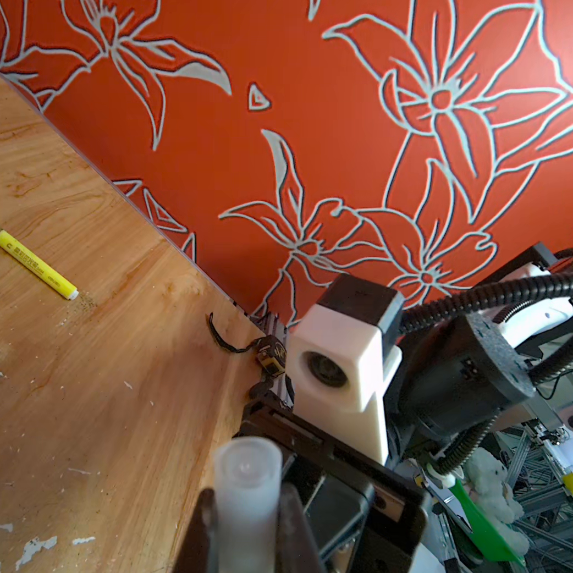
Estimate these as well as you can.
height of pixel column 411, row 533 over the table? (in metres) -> 0.247
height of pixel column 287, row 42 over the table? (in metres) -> 0.331
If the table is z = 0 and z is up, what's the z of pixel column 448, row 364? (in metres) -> 0.292
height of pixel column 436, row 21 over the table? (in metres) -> 0.490
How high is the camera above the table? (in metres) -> 0.329
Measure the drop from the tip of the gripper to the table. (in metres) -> 0.256
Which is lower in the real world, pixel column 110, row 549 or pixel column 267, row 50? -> pixel column 110, row 549
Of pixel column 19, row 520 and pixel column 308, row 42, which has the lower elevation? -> pixel column 19, row 520
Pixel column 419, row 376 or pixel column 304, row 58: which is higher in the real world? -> pixel column 304, row 58
